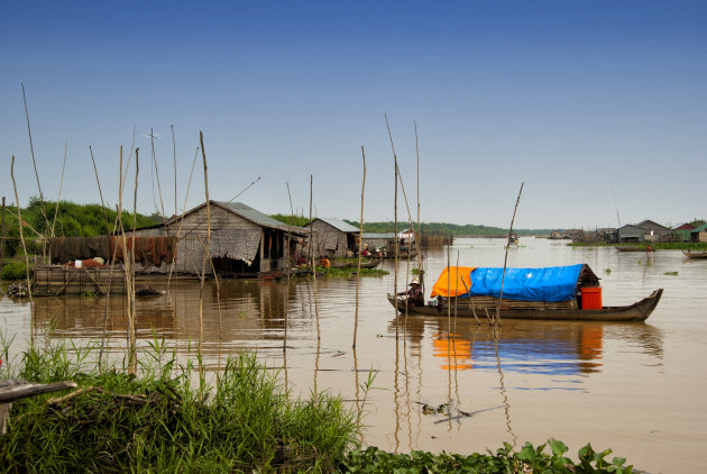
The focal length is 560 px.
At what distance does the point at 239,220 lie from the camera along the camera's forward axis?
23.7 metres

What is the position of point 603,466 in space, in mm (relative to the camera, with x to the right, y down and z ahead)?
(1622, 1491, 3607)

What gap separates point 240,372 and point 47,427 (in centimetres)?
131

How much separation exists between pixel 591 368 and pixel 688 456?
11.4ft

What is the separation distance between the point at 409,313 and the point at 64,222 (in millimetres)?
23441

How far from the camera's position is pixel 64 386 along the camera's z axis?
2.77 m

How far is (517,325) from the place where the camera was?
12.3 metres

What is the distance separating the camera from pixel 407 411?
6.20 metres

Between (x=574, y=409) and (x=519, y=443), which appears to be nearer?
(x=519, y=443)

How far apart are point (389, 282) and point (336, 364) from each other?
15.3 m

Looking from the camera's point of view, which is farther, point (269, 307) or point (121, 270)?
point (121, 270)

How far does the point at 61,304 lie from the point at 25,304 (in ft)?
4.79

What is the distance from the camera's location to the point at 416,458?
154 inches

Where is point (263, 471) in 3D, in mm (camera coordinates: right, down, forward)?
(-580, 1503, 3566)

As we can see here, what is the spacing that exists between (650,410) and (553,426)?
138cm

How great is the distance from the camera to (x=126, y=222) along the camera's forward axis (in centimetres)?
3042

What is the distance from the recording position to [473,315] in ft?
42.3

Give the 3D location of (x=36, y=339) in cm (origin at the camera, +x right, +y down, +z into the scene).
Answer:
(-575, 186, 1006)

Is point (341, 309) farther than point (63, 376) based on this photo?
Yes

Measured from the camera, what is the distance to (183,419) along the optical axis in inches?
148

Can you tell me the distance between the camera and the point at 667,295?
59.2 feet

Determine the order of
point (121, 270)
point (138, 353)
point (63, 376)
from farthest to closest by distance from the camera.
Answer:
point (121, 270), point (138, 353), point (63, 376)

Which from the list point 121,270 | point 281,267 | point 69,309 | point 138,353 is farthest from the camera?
point 281,267
